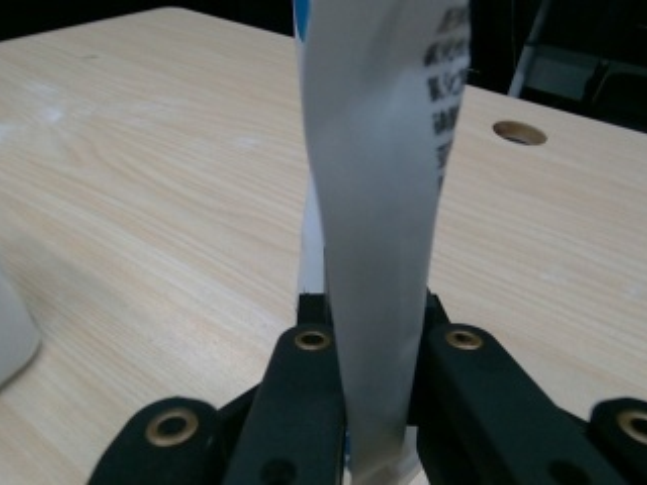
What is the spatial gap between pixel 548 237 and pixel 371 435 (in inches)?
10.11

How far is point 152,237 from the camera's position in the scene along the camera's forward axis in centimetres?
26.2

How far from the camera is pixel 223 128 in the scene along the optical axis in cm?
37.3

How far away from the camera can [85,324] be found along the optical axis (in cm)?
21.2

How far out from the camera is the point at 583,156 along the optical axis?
0.377m

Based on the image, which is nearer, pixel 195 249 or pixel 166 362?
pixel 166 362

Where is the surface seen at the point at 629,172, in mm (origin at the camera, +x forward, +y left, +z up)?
(362, -255, 58)

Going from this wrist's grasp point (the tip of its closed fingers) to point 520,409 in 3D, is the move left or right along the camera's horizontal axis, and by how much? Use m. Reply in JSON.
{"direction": "right", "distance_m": 0.017}

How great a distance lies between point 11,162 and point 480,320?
0.332m

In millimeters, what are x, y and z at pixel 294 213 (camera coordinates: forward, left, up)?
(289, 19, 19)

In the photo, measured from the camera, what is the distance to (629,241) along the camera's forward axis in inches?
11.40

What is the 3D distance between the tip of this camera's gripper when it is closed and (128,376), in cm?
13.5

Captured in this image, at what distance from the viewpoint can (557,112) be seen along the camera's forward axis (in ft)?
1.470

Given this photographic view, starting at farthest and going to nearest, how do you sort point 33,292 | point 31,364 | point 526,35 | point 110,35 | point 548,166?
point 526,35
point 110,35
point 548,166
point 33,292
point 31,364

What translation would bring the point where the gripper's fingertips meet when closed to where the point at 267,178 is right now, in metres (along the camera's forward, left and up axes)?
(0.206, 0.049, 0.052)

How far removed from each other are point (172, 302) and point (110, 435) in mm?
70

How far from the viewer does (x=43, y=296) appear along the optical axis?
0.224 metres

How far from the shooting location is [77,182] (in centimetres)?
30.0

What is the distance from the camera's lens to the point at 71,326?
0.691 feet

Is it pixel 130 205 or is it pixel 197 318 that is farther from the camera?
pixel 130 205

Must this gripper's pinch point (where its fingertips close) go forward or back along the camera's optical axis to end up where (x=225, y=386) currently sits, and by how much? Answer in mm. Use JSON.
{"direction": "forward", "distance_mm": 79}

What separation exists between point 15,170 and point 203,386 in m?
0.230

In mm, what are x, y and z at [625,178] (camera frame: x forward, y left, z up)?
(354, -246, 52)

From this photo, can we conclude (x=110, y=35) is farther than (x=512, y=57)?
No

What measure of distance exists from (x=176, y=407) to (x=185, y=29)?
618mm

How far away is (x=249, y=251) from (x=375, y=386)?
198 millimetres

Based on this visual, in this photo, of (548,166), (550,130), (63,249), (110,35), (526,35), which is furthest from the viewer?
(526,35)
